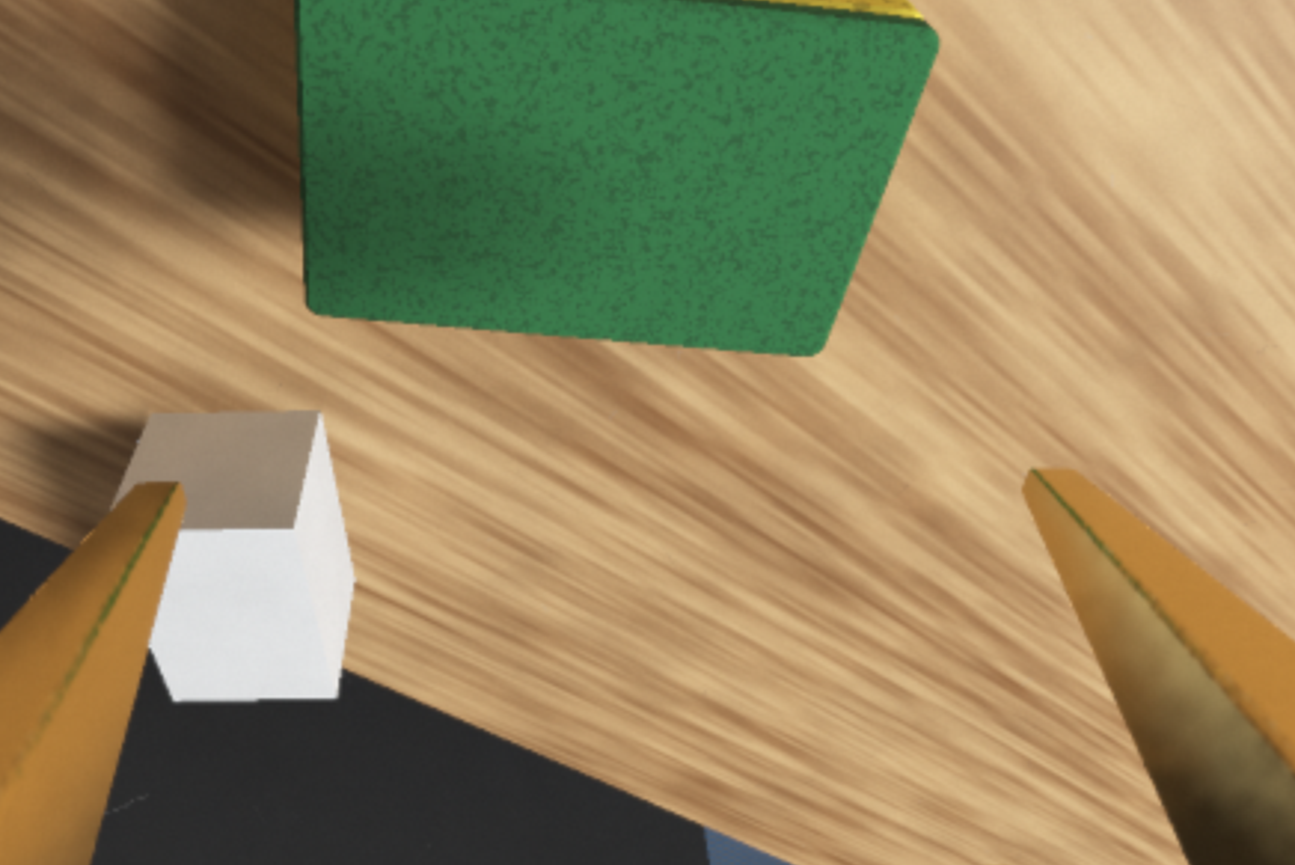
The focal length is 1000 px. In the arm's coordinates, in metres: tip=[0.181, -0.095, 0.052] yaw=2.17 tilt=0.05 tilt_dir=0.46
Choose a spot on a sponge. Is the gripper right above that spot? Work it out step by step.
Sponge: at (592, 126)
Going straight down, the gripper lands at: (578, 210)
Error right in the image ≈ 0.002 m
Error up in the image ≈ 0.015 m
Image right, in the arm's axes = (cos(yaw), sin(yaw)) = (cos(2.17), sin(2.17)) = (-0.564, 0.826)
Image up, in the arm's axes = (-sin(yaw), cos(yaw)) = (-0.826, -0.564)
Move = error right × image right + error up × image up = 0.002 × (-0.564, 0.826) + 0.015 × (-0.826, -0.564) = (-0.014, -0.007) m
Target = tip + move = (0.181, -0.095) + (-0.014, -0.007) = (0.167, -0.102) m
Length of the move = √((-0.014)² + (-0.007)²) = 0.016 m
Lined up (within 0.02 m)? 0.016 < 0.02, so yes
